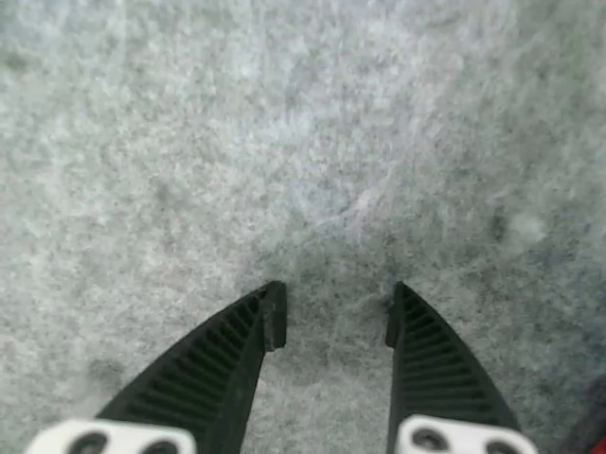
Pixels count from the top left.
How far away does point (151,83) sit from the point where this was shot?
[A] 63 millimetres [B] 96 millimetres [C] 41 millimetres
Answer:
B
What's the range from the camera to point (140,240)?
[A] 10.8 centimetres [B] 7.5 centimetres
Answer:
A
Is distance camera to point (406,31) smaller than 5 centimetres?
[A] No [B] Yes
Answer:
A
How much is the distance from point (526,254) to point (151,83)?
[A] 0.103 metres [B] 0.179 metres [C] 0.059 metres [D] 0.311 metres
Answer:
A
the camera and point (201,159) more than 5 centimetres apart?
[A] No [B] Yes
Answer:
B
